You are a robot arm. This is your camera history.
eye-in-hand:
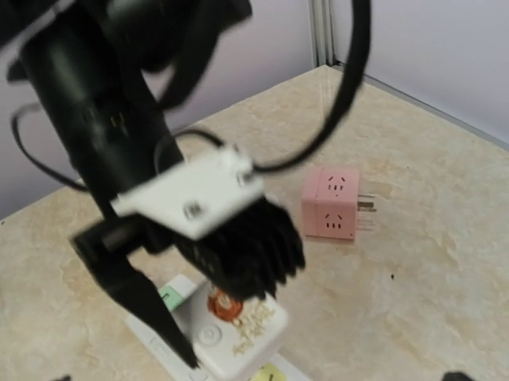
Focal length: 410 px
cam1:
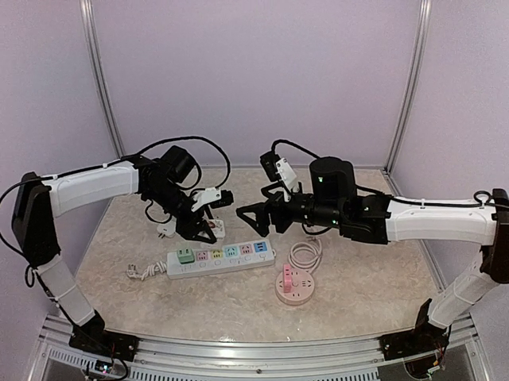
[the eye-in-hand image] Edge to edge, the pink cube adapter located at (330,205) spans 58 mm.
